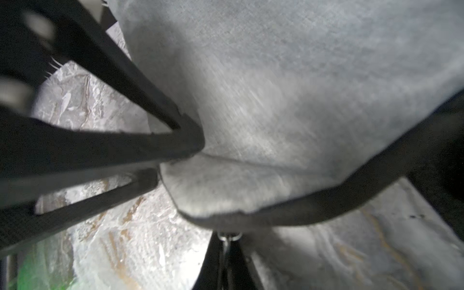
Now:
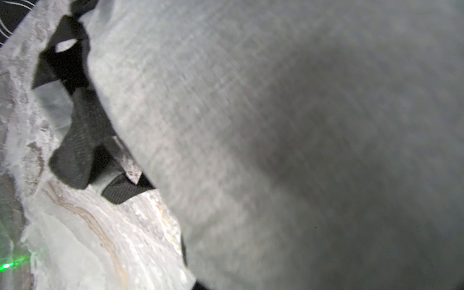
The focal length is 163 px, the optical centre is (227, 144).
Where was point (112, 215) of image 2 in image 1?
out of view
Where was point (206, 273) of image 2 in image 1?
moved
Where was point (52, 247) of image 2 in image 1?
out of view
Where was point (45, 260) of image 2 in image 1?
out of view
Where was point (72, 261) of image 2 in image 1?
out of view
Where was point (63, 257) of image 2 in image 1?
out of view
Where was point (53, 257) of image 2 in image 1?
out of view
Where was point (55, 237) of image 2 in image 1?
out of view
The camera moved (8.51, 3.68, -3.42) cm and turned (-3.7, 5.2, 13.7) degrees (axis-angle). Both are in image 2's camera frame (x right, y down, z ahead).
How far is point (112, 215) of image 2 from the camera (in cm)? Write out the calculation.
Match in image 1: out of view, so can't triangulate
Depth by eye ≈ 12.5 cm
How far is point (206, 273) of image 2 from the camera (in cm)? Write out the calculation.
Match in image 1: it moved, so can't triangulate
Depth by eye ≈ 5.8 cm
